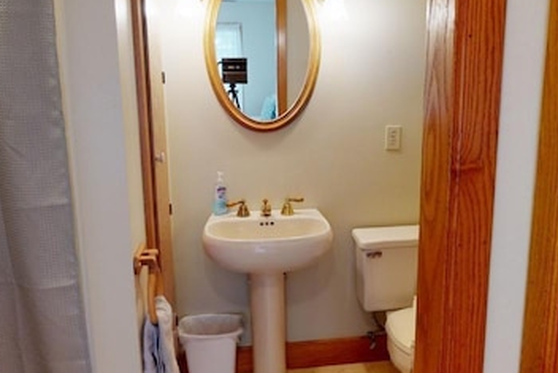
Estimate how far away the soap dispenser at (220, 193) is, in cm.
215.0
